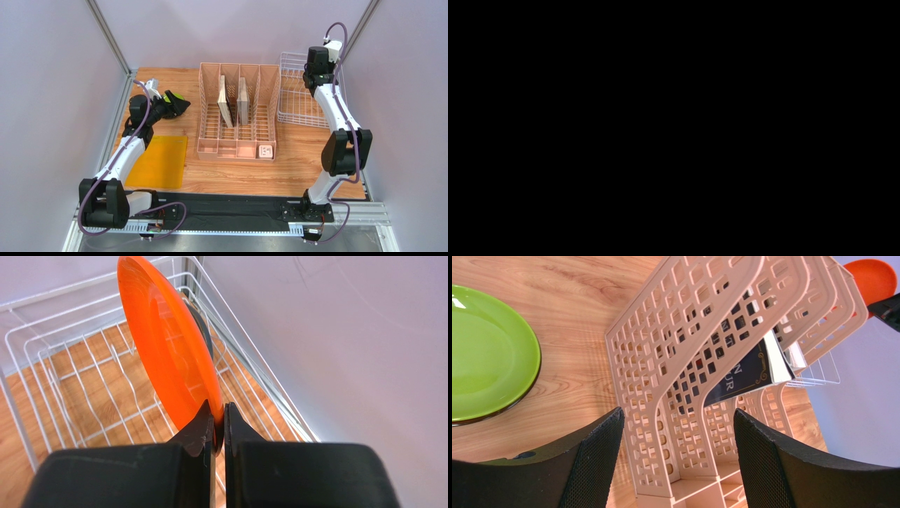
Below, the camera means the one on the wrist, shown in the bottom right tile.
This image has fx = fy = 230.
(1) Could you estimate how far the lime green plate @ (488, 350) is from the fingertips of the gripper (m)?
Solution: 0.249 metres
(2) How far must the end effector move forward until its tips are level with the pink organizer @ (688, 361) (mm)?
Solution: 78 millimetres
